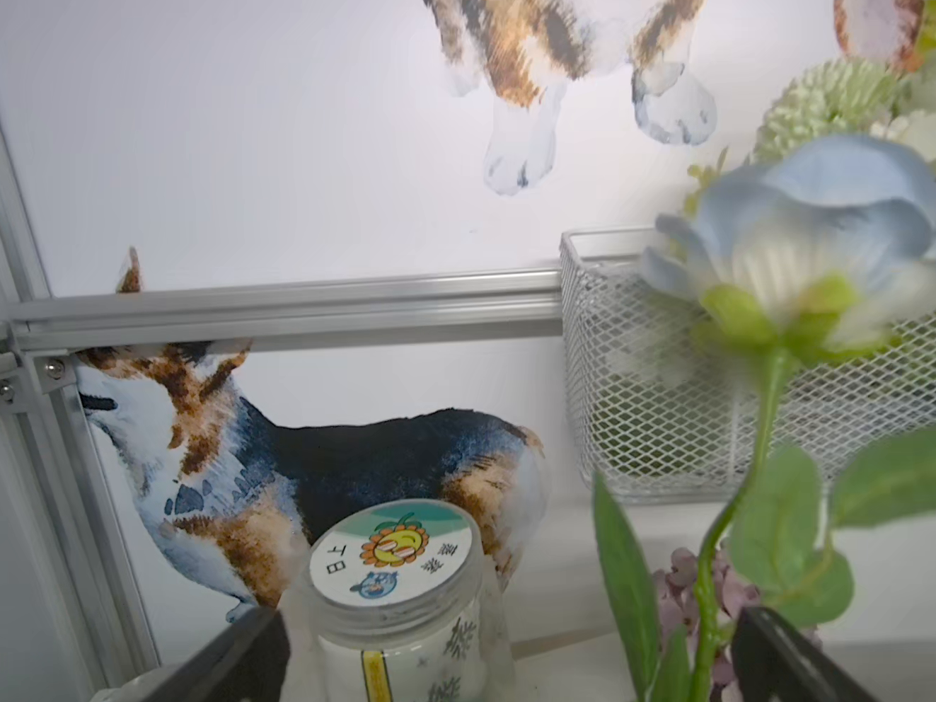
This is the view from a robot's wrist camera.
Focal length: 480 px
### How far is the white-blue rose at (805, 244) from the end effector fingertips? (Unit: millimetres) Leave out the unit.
120

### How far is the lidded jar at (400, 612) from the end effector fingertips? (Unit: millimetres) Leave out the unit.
114

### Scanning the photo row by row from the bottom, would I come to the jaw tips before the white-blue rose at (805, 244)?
yes

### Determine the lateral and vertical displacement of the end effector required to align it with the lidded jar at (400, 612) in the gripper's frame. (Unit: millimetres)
46 left, then 81 down

